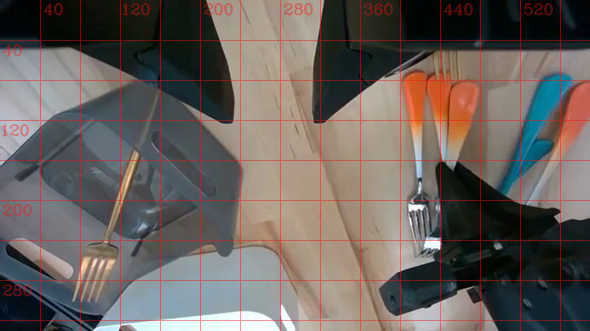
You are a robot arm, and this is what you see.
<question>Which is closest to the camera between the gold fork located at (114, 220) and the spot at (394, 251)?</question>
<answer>The gold fork located at (114, 220)</answer>
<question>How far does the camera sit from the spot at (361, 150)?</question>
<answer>Around 10.2in</answer>
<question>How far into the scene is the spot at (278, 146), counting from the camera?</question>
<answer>Around 10.3in</answer>
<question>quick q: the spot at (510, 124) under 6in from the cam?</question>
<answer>No</answer>
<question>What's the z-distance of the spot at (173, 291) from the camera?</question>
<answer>Around 11.9in</answer>
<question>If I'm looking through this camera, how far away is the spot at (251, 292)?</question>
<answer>Around 11.0in</answer>
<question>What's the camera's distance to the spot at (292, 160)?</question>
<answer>Around 10.6in</answer>
